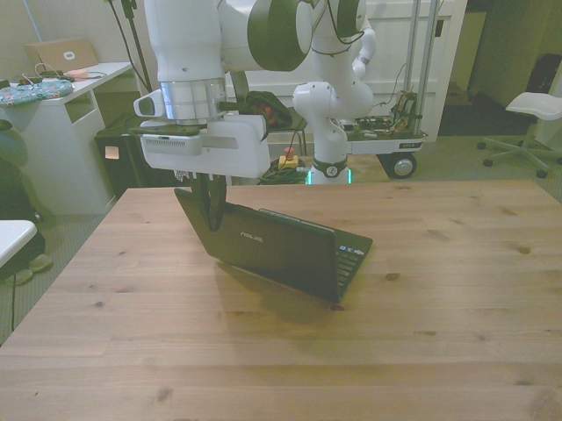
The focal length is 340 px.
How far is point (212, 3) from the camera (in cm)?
39.5
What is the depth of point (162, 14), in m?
0.38
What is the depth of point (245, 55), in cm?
45.0
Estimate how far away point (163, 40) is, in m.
0.39
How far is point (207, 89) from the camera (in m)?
0.42
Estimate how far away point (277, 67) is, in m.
0.45
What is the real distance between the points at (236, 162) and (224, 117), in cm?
5.8
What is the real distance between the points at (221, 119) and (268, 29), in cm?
12.1
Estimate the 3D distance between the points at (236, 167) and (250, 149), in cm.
3.4
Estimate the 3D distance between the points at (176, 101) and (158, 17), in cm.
8.9
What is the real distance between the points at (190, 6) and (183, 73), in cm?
7.0
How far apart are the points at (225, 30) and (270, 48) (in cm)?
6.9
